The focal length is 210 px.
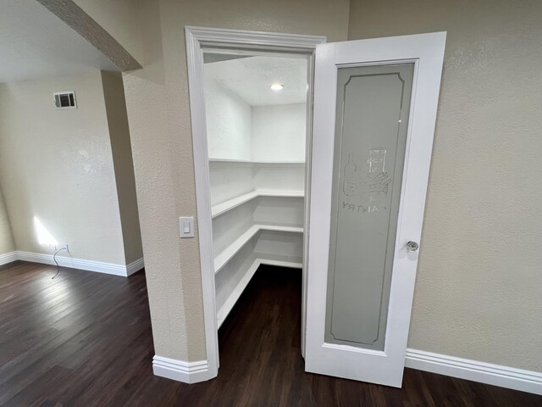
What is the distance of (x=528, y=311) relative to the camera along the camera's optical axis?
133 cm

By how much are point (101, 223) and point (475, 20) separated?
13.3ft

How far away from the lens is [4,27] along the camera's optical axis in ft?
5.19

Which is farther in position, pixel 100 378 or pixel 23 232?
pixel 23 232

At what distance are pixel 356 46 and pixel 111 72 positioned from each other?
2.94 m

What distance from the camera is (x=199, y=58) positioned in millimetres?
1132

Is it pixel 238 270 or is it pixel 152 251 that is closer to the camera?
pixel 152 251

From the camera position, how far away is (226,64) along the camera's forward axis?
66.6 inches

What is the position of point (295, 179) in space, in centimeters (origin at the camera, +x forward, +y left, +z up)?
(293, -34, 34)

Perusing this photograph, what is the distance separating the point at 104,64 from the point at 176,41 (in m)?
1.94

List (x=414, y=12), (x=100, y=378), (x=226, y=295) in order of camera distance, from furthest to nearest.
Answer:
(x=226, y=295) > (x=100, y=378) > (x=414, y=12)

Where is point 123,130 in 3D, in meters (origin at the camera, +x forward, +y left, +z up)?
(2.74, 1.97, 0.97)

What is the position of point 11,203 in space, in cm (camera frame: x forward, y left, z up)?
(316, 397, 1)

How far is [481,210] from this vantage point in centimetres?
129

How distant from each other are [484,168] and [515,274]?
28.0 inches

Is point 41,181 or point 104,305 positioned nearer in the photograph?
point 104,305

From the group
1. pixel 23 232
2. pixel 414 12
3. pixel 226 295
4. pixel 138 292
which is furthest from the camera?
pixel 23 232

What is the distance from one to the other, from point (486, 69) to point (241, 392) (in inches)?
97.7

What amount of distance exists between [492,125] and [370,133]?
2.33 ft

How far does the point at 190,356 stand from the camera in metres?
1.44

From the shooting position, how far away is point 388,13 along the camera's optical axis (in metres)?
1.22

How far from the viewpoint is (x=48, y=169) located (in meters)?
2.86

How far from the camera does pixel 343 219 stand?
1318mm
